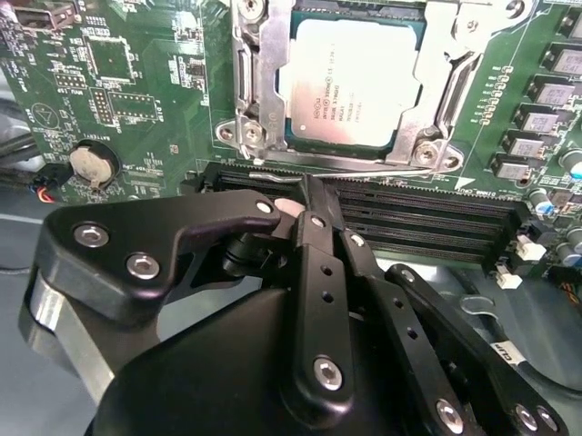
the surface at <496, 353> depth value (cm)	9.5
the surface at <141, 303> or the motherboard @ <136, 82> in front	surface at <141, 303>
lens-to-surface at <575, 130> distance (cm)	13.4
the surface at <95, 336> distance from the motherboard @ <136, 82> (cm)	11.6
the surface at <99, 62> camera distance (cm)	14.3
